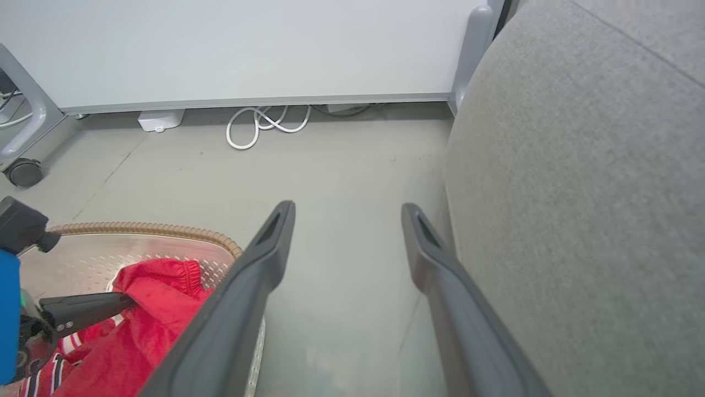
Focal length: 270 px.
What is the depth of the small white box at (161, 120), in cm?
62.2
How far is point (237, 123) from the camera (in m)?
0.661
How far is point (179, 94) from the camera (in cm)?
58.5
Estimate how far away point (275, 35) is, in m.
0.492
